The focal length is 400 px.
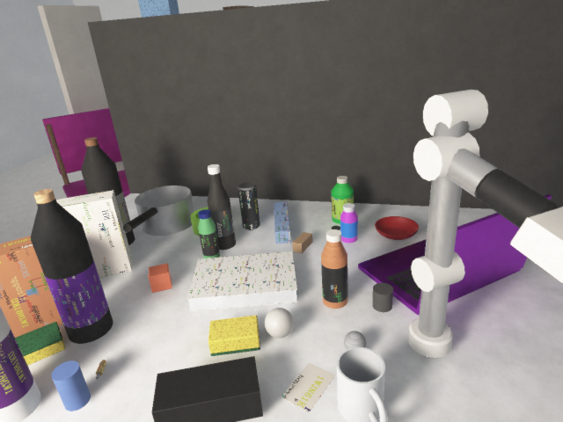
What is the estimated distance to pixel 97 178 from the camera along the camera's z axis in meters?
1.06

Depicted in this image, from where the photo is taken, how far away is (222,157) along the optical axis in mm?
1389

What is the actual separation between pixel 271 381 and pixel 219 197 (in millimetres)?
505

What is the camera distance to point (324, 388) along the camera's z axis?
669 mm

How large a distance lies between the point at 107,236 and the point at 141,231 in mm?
257

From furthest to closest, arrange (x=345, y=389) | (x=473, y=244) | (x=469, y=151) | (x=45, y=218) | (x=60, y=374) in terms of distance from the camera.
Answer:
(x=473, y=244) → (x=45, y=218) → (x=60, y=374) → (x=345, y=389) → (x=469, y=151)

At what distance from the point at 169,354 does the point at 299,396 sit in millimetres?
265

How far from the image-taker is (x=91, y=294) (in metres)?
0.79

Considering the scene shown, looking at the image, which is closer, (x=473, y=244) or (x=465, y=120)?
(x=465, y=120)

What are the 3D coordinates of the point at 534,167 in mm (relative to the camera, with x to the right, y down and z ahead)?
(713, -123, 1140)

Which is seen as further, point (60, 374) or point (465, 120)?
point (60, 374)

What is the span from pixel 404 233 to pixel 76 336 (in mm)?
825

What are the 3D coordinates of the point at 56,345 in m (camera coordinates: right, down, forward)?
(-0.436, 0.262, 0.784)

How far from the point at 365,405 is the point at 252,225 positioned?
0.68 meters

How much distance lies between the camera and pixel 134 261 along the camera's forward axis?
1084mm

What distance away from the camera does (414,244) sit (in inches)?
40.74

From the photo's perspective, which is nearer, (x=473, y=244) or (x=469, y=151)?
(x=469, y=151)

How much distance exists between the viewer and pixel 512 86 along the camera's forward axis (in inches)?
42.07

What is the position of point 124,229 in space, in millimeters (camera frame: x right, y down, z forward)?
(-393, 47, 1012)

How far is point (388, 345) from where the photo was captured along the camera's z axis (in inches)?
29.31

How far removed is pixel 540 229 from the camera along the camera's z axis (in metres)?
0.41

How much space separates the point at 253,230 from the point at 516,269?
0.68m

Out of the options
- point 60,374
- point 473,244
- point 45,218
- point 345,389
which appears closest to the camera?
point 345,389
